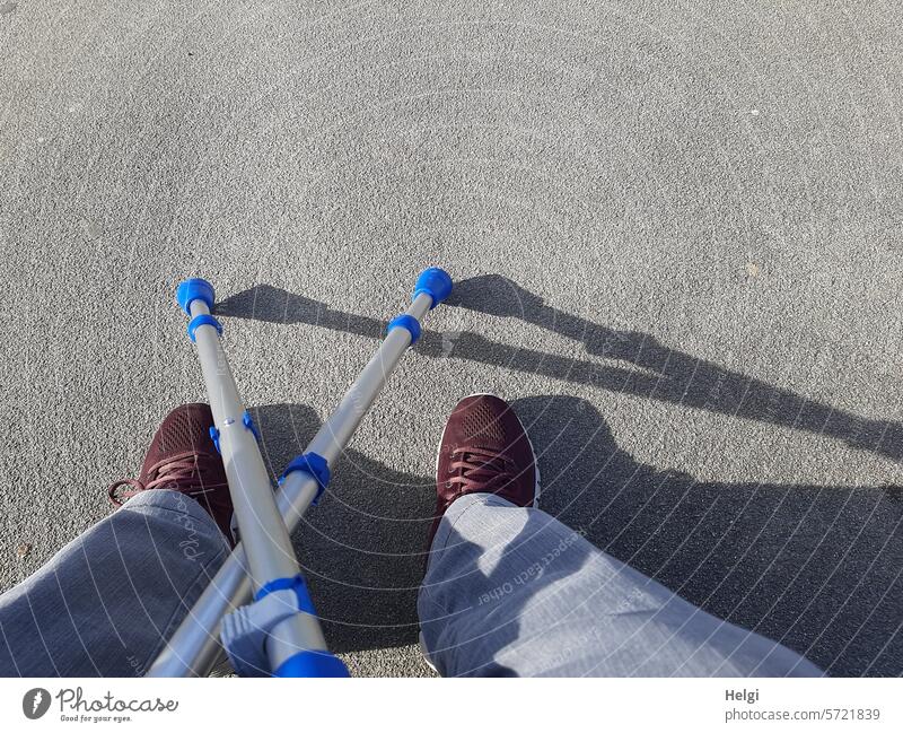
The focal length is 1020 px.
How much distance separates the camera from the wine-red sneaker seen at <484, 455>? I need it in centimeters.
95.5 centimeters
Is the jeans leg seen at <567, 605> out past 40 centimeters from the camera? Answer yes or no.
yes
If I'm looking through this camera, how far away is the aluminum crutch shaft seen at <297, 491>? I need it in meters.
0.863 meters
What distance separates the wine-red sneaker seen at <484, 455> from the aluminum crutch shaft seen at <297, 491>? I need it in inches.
7.4 inches
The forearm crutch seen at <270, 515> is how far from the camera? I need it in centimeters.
81.6 centimeters
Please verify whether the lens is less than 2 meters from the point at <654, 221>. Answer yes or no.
yes
